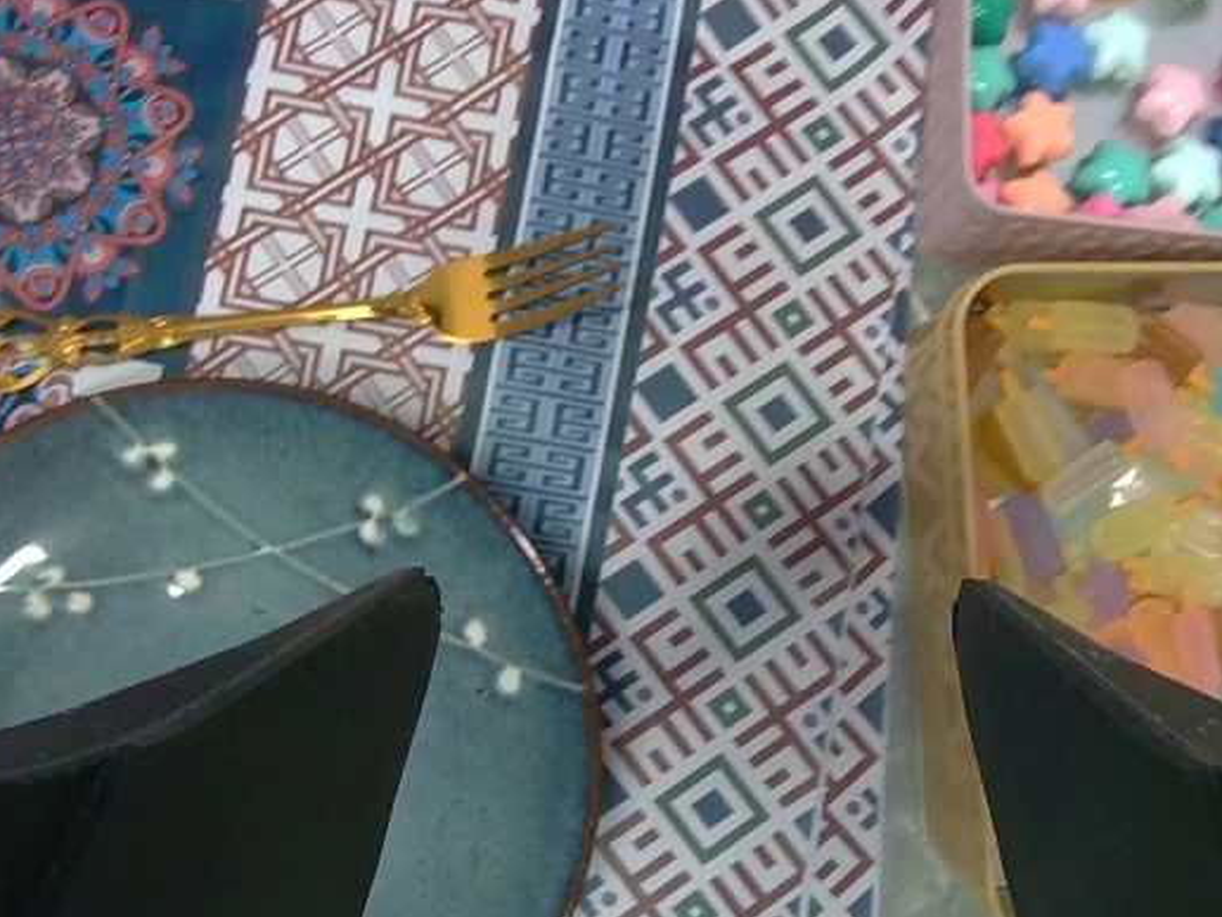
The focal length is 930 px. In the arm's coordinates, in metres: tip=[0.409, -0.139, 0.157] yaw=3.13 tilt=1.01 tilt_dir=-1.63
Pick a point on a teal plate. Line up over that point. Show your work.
Teal plate: pixel (162, 522)
Going straight down, the gripper lands at: (674, 599)
Gap right in the picture ≈ -0.148 m
Gap up in the picture ≈ 0.019 m
Picture right, in the arm's axes = (cos(yaw), sin(yaw)) = (cos(3.13), sin(3.13)) = (-1.000, 0.012)
Picture up, in the arm's axes = (-sin(yaw), cos(yaw)) = (-0.012, -1.000)
Move = gap right × picture right + gap up × picture up = -0.148 × (-1.000, 0.012) + 0.019 × (-0.012, -1.000) = (0.148, -0.021) m
New position = tip + move = (0.409, -0.139) + (0.148, -0.021) = (0.557, -0.160) m
Length of the move = √(0.148² + (-0.021)²) = 0.149 m
Lined up already (within 0.02 m)? 0.149 ≥ 0.02, so no
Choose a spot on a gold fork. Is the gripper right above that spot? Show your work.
Gold fork: pixel (474, 297)
Going straight down, the gripper lands at: (674, 599)
Gap right in the picture ≈ -0.064 m
Gap up in the picture ≈ 0.091 m
Picture right, in the arm's axes = (cos(yaw), sin(yaw)) = (cos(3.13), sin(3.13)) = (-1.000, 0.012)
Picture up, in the arm's axes = (-sin(yaw), cos(yaw)) = (-0.012, -1.000)
Move = gap right × picture right + gap up × picture up = -0.064 × (-1.000, 0.012) + 0.091 × (-0.012, -1.000) = (0.063, -0.092) m
New position = tip + move = (0.409, -0.139) + (0.063, -0.092) = (0.472, -0.231) m
Length of the move = √(0.063² + (-0.092)²) = 0.112 m
Lined up (within 0.02 m)? 0.112 ≥ 0.02, so no
